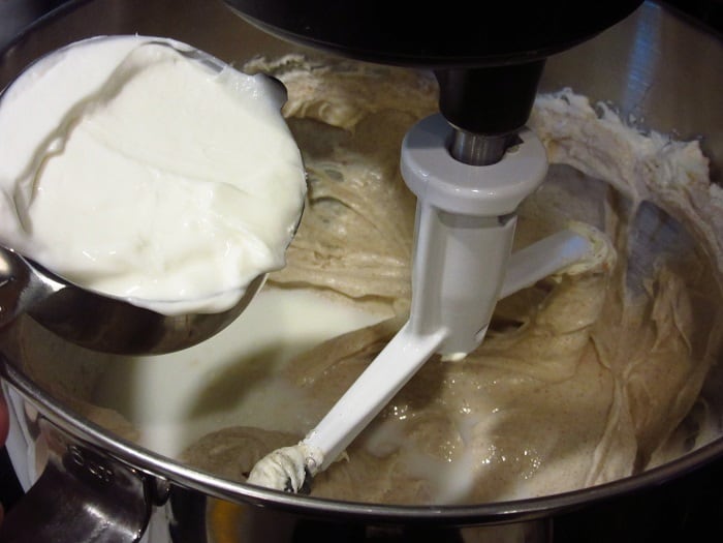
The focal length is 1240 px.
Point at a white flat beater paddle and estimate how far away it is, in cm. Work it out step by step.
Location: (440, 281)
Opposite edges: (301, 489), (533, 136)
Apparent size = √((533 - 301)² + (489 - 136)²) = 422 px
True size ≈ 11.8 cm
Distance from the camera = focal length × true size / apparent size = 1240 × 11.8 / 422 = 34.7 cm
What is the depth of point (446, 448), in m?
0.429
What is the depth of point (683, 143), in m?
0.400
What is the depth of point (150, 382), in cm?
44.3
